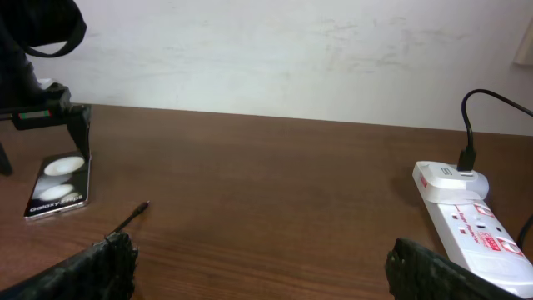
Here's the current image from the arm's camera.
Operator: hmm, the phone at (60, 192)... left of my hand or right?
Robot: left
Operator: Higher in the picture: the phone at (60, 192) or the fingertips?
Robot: the phone at (60, 192)
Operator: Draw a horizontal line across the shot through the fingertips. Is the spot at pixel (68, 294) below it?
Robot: yes
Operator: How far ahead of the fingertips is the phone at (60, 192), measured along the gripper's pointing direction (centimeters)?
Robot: approximately 25.0 cm
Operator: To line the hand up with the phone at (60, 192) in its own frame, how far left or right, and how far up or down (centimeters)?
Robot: 29.5 cm left / 14.6 cm down
